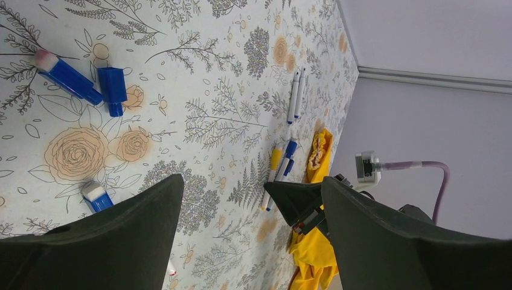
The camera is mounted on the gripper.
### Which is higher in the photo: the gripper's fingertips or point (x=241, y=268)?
The gripper's fingertips.

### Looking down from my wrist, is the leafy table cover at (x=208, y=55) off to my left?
Yes.

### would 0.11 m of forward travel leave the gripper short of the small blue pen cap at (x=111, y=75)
No.

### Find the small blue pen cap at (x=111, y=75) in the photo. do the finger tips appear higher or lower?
Lower.

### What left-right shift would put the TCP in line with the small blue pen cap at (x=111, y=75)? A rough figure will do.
0.10 m to the left.

